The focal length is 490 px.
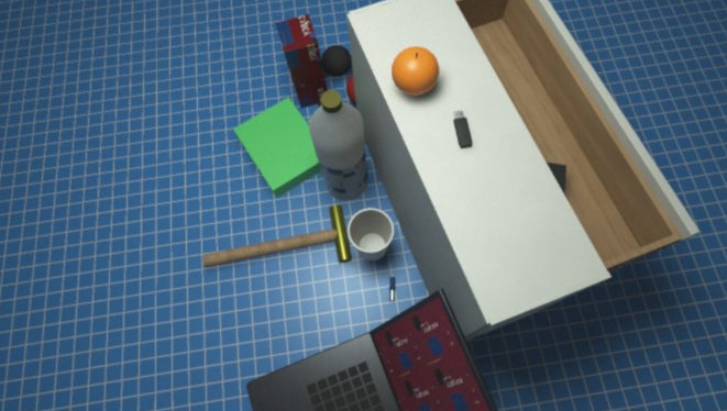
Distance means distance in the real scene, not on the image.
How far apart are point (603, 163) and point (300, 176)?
545 millimetres

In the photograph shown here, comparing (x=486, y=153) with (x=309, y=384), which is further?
(x=309, y=384)

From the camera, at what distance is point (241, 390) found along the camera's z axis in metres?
0.88

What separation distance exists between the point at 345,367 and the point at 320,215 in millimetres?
291

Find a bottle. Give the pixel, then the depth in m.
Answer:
(340, 146), 0.767 m

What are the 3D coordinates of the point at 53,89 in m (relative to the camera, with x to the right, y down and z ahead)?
(-0.699, -0.262, 1.109)

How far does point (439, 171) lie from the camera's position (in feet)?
2.06

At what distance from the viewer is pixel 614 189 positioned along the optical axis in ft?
2.31

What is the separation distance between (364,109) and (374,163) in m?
0.15

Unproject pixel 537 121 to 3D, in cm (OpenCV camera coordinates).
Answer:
(27.5, -13.3, 77.0)

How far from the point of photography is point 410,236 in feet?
2.90

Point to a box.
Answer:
[281, 146]

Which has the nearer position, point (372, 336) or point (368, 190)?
point (372, 336)

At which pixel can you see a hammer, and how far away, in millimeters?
(290, 243), 938 millimeters

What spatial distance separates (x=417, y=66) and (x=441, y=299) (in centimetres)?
33.9

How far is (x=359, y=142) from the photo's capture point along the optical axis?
789 mm

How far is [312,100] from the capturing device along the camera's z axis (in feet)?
3.44

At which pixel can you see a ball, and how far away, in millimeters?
(337, 60), 1033 millimeters

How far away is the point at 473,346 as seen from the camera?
886 mm

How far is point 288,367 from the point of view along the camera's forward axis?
87.6cm
